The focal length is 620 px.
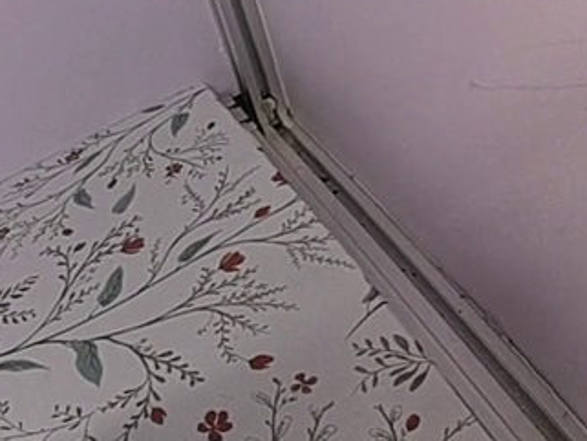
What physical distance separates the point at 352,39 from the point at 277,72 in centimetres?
18.2

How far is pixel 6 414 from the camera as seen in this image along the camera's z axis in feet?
1.01

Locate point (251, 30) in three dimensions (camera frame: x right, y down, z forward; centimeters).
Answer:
(-3.3, -15.5, 49.1)

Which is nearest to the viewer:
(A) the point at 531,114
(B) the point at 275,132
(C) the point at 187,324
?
(A) the point at 531,114

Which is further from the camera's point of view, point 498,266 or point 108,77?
point 108,77

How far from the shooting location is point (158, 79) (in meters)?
0.51

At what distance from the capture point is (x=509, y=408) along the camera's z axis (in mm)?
256

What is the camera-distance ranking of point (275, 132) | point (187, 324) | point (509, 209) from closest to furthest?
point (509, 209), point (187, 324), point (275, 132)

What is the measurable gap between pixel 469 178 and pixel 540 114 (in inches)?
3.05

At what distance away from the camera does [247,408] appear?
0.28 metres

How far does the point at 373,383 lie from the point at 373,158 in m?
0.17

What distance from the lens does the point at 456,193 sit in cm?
31.2

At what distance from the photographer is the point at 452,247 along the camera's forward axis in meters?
0.34

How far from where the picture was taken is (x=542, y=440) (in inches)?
9.35

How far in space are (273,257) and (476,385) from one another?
13.9 cm

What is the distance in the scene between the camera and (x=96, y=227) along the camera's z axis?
413mm

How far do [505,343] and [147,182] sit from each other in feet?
0.87

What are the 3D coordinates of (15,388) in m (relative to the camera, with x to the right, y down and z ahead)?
(-0.156, 0.097, 0.320)

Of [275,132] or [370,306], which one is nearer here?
[370,306]

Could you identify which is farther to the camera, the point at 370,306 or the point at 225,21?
the point at 225,21

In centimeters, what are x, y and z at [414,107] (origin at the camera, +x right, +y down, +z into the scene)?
(6.2, -5.8, 31.1)

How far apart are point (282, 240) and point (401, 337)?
100 mm

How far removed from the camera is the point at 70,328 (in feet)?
1.14
